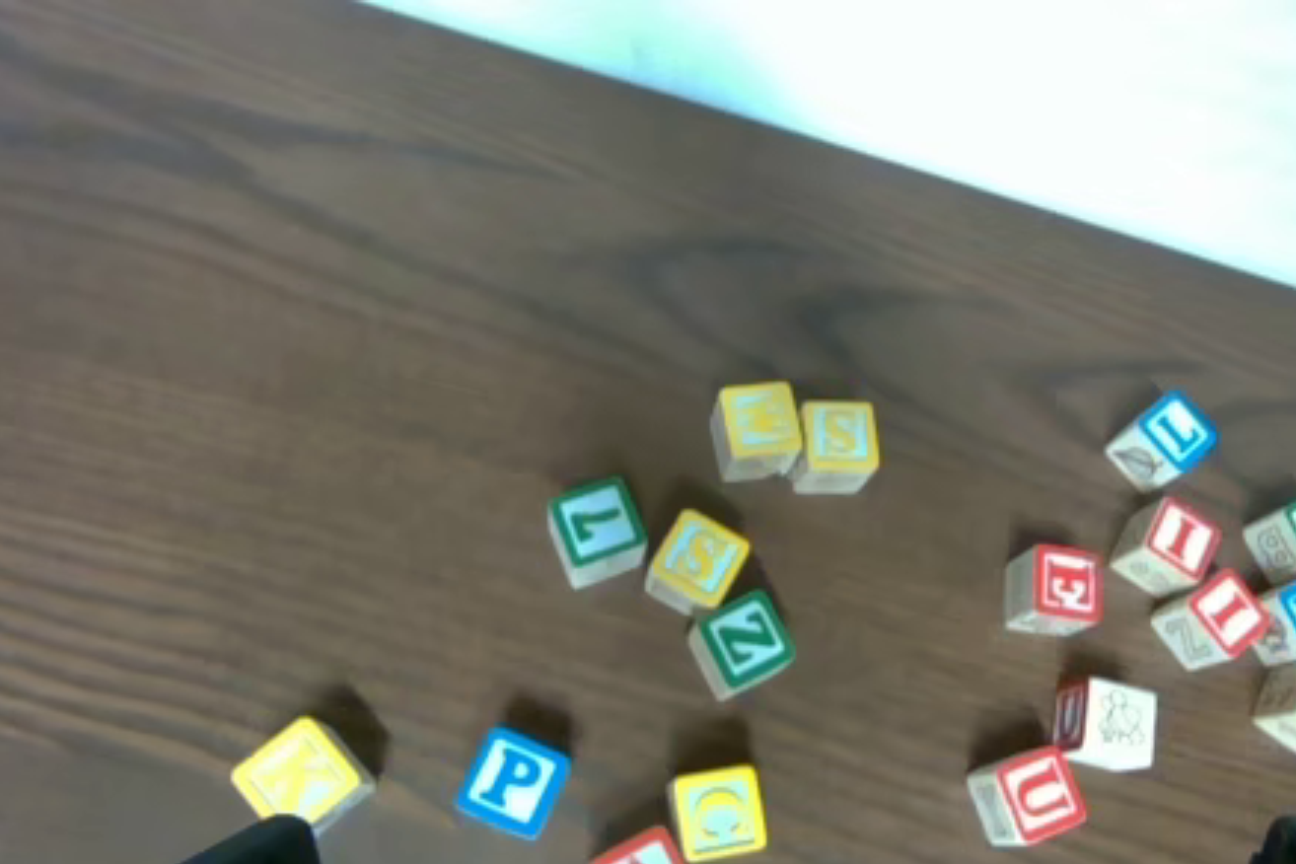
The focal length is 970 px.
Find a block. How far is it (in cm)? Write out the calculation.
Position in the image: (303, 779)
Endpoints: (269, 740), (336, 822)
Size in the image = √((336 - 269)² + (822 - 740)²) = 106 px
True size ≈ 3.6 cm
Depth = focal length · true size / size in the image = 970 · 3.6 / 106 = 32.9 cm
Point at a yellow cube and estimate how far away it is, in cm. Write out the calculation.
Position in the image: (717, 797)
Endpoints: (675, 822), (762, 805)
Size in the image = √((762 - 675)² + (822 - 805)²) = 89 px
True size ≈ 3.1 cm
Depth = focal length · true size / size in the image = 970 · 3.1 / 89 = 33.8 cm
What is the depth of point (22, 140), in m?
0.396
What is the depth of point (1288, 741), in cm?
42.1
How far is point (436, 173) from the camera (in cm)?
43.1
